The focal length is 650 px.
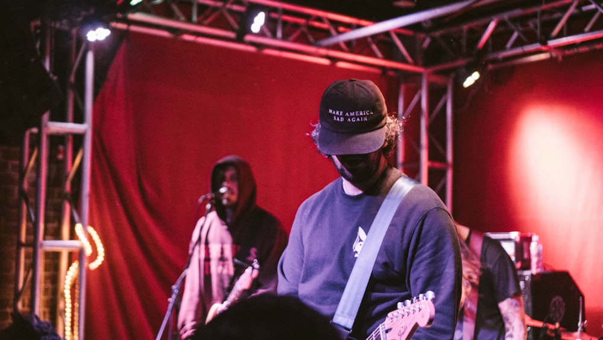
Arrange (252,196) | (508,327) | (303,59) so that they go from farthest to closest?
(303,59) → (252,196) → (508,327)

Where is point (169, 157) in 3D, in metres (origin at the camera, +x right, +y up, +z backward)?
(-1.56, 0.14, -7.70)

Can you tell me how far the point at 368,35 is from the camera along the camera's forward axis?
8.05 m

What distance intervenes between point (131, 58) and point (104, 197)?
1.63 m

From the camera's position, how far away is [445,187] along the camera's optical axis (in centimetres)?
962

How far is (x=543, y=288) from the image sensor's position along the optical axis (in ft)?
22.5

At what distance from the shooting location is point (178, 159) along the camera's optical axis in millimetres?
7762

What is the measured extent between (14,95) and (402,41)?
559 cm

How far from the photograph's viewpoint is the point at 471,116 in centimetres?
977

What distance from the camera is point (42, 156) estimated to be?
616 centimetres

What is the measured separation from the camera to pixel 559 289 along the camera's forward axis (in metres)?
7.02

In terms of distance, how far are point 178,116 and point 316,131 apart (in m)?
5.30

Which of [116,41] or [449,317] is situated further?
[116,41]

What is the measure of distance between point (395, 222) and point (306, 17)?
6.44 meters

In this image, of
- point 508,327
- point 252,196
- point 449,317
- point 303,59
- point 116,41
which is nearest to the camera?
point 449,317

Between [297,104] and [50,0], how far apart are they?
12.5 feet

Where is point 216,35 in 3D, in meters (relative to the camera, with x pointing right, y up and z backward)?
(-1.03, 1.62, -7.88)

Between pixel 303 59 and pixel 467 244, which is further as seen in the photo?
pixel 303 59

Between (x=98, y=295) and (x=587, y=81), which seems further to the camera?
(x=587, y=81)

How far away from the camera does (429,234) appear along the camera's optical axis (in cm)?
234

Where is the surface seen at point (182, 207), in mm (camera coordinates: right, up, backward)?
(-1408, -442, -7703)

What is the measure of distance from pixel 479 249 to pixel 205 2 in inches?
163

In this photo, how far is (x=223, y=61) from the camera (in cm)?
818
